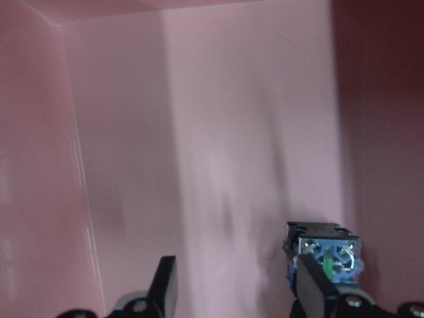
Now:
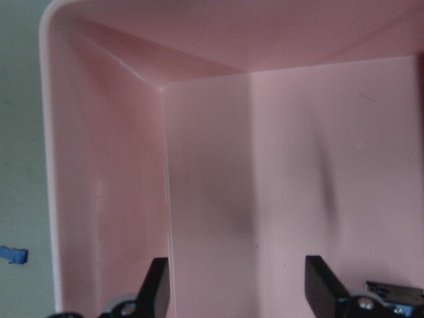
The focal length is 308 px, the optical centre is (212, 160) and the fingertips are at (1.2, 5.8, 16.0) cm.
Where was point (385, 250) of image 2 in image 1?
[304, 190]
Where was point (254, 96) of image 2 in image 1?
[170, 38]
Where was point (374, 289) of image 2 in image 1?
[294, 227]
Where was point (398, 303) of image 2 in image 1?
[315, 237]
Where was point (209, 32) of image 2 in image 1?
out of view
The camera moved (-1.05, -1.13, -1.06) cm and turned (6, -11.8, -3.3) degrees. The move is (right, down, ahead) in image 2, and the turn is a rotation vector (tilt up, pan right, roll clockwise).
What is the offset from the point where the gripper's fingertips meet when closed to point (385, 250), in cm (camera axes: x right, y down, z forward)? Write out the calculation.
Same point in image 1: (304, 190)
Lens distortion: small
Without the rotation = (304, 190) rotated by (-6, 11.8, 3.3) degrees = (378, 235)
Disparity in y = 235 − 250 = -15 px
Pixels from centre = 235 − 160 = 75 px
Depth = (focal length × move down − pixels from centre × move ahead) ÷ disparity = (308 × (-1.13) − 75 × (-1.06)) ÷ (-15) = (-348.04 − (-79.5)) ÷ (-15) = -268.54 ÷ (-15) = 17.9 cm
Right of the camera = (x − centre x) × depth ÷ focal length = (385 − 212) × 17.9 ÷ 308 = 10.1 cm
Down from the camera = (y − centre y) × depth ÷ focal length = (250 − 160) × 17.9 ÷ 308 = 5.2 cm
Offset = (right, down, depth) − fingertips = (10.1, 5.2, 17.9) − (1.2, 5.8, 16.0) = (8.9, -0.6, 1.9) cm
Is that point where the fingertips would close? no
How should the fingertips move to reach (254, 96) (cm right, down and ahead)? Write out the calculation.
Same point in image 1: (170, 38)
Lens distortion: small
Without the rotation = (170, 38) rotated by (-6, 11.8, 3.3) degrees = (240, 74)
Disparity in y = 74 − 96 = -22 px
Pixels from centre = 74 − 160 = -86 px
Depth = (focal length × move down − pixels from centre × move ahead) ÷ disparity = (308 × (-1.13) − (-86) × (-1.06)) ÷ (-22) = (-348.04 − 91.16) ÷ (-22) = -439.2 ÷ (-22) = 20.0 cm
Right of the camera = (x − centre x) × depth ÷ focal length = (254 − 212) × 20.0 ÷ 308 = 2.7 cm
Down from the camera = (y − centre y) × depth ÷ focal length = (96 − 160) × 20.0 ÷ 308 = -4.2 cm
Offset = (right, down, depth) − fingertips = (2.7, -4.2, 20.0) − (1.2, 5.8, 16.0) = (1.5, -10.0, 4.0) cm
Is that point where the fingertips would close? no
